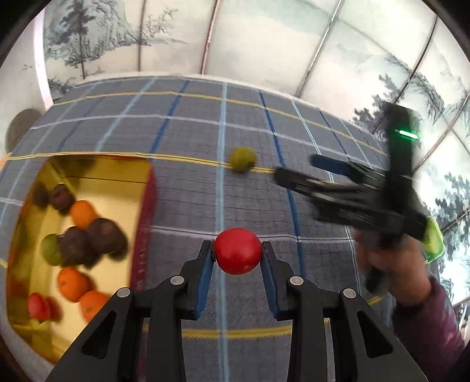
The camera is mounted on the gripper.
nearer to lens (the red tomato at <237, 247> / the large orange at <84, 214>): red tomato
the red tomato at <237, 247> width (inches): 1.1
